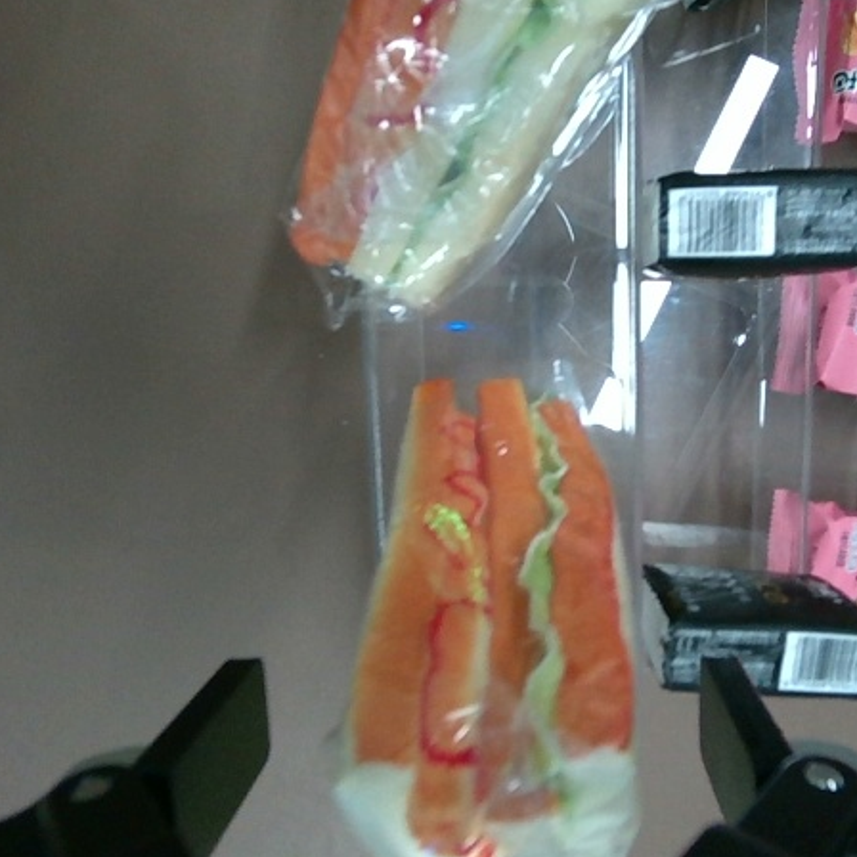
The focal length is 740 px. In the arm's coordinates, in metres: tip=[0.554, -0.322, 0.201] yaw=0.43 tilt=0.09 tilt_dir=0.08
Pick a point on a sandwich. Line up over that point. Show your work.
Sandwich: at (492, 706)
Spot straight below the gripper: (490, 663)
Error right in the picture: about 0.000 m
Error up in the picture: about 0.012 m, ignoring height (the point only appears below the landing spot because of the viewpoint)
Picture right, in the arm's axes = (cos(yaw), sin(yaw)) = (cos(0.43), sin(0.43)) = (0.909, 0.417)
Picture up, in the arm's axes = (-sin(yaw), cos(yaw)) = (-0.417, 0.909)
Move = error right * picture right + error up * picture up = 0.000 * (0.909, 0.417) + 0.012 * (-0.417, 0.909) = (-0.005, 0.011) m
New position = tip + move = (0.554, -0.322) + (-0.005, 0.011) = (0.549, -0.311) m
Distance to move = sqrt((-0.005)^2 + 0.011^2) = 0.012 m
Lined up before the move (within 0.02 m)? 0.012 < 0.02, so yes
